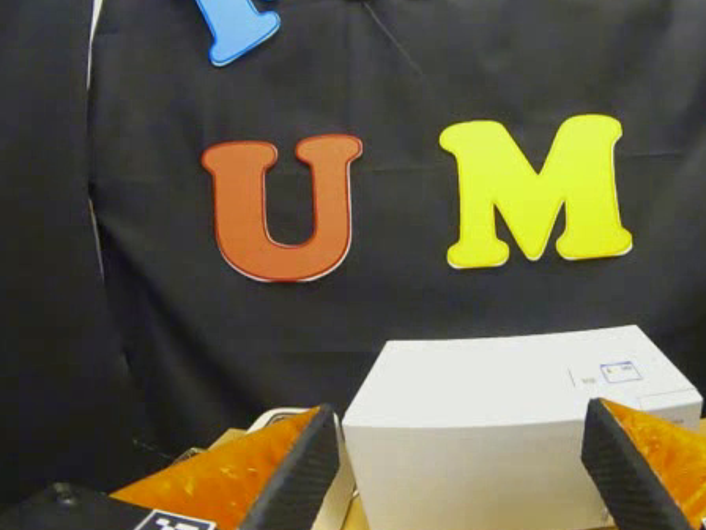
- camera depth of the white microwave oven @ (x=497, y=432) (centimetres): 48.9
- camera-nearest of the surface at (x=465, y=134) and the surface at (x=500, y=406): surface at (x=500, y=406)
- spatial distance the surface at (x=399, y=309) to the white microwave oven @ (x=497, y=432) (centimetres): 44.9
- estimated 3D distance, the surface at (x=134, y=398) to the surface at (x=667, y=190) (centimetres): 119.8
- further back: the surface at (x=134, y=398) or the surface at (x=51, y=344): surface at (x=134, y=398)
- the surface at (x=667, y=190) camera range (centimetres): 79.0
